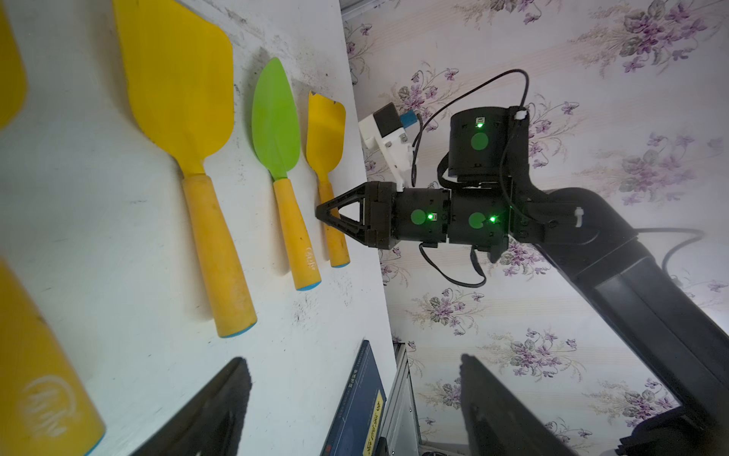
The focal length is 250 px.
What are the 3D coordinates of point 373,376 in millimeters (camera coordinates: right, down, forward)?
(22, 233, 421)

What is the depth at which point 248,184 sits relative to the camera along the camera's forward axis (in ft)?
0.750

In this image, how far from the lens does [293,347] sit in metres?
0.263

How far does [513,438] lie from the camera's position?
0.063 m

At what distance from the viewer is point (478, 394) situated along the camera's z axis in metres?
0.080

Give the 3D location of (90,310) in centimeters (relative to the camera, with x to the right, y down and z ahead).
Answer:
(-13.3, 3.9, 12.5)

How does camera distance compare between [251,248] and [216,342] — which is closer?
[216,342]

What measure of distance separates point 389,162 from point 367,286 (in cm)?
24.4

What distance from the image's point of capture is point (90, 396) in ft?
0.403

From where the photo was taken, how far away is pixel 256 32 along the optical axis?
258mm

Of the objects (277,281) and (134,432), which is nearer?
(134,432)

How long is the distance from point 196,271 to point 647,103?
2.226 feet

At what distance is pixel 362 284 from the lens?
440mm

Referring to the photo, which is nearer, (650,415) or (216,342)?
(216,342)

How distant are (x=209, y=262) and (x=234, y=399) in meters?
0.107

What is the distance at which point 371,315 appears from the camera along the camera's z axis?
468 mm

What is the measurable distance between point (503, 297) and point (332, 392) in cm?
42.9
